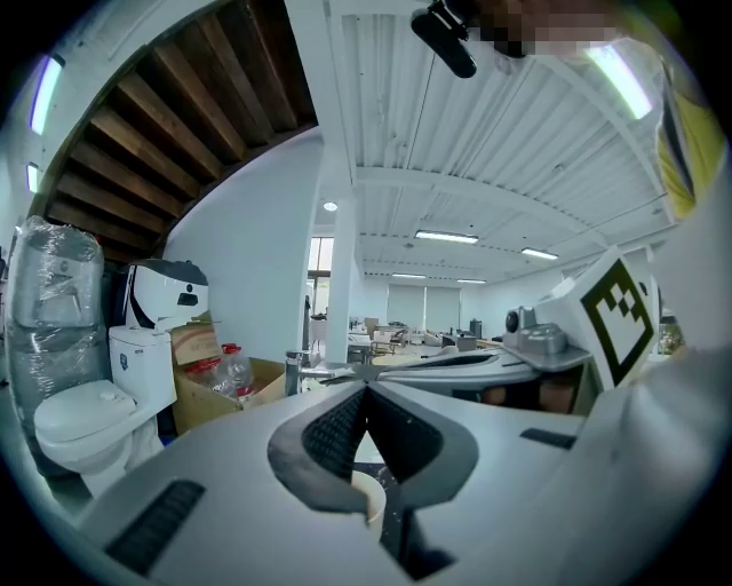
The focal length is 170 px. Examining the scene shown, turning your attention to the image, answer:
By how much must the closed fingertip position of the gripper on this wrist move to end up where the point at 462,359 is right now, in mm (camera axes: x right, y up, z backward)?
(80, -7, -31)

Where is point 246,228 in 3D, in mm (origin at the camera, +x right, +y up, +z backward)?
(-973, 539, -1192)

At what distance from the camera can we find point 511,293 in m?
4.307

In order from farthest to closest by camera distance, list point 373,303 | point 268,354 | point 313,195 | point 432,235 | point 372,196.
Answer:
point 373,303 → point 432,235 → point 372,196 → point 313,195 → point 268,354

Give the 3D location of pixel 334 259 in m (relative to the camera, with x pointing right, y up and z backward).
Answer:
(-0.393, 0.437, -2.096)

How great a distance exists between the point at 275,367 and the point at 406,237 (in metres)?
3.557

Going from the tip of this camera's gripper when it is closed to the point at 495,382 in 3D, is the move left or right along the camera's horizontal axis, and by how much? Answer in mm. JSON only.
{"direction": "right", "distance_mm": 72}

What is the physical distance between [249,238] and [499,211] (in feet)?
11.506

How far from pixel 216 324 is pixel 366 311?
3.723 metres

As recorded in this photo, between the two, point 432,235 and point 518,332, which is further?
point 432,235

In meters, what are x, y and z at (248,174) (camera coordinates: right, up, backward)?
(-1.118, 1.144, -1.261)

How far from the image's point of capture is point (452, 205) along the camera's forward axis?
2.478m

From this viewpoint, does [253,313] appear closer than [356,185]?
Yes

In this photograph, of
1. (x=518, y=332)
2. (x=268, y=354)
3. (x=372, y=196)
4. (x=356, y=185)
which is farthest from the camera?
(x=372, y=196)

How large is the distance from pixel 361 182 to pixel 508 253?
4123 mm

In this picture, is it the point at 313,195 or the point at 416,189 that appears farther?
the point at 416,189

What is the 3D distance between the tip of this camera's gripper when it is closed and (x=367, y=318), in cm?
452.6

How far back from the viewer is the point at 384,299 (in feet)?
15.244

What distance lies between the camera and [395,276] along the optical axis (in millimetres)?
4604

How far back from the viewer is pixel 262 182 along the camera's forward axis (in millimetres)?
1246

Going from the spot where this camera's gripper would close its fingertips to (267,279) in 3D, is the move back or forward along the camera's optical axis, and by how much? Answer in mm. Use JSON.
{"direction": "forward", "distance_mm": 1035}

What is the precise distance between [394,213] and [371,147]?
1395mm

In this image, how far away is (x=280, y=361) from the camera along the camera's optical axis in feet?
3.584

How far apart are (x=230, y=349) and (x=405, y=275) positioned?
4026 millimetres

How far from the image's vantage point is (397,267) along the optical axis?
14.364ft

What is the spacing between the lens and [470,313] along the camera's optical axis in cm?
462.8

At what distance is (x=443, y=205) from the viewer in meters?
2.520
